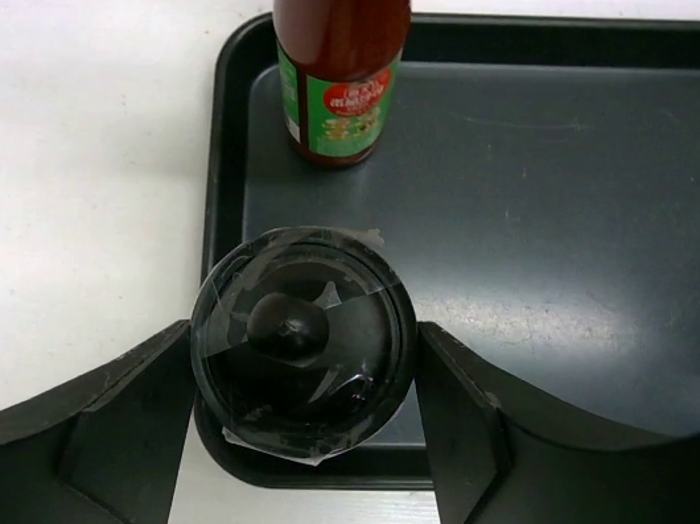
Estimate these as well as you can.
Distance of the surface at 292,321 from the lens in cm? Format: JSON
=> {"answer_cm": 13}
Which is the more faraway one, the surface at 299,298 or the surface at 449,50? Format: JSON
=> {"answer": "surface at 449,50"}
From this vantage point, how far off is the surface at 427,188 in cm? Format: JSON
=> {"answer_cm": 28}
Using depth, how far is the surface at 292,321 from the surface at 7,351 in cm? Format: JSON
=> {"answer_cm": 20}
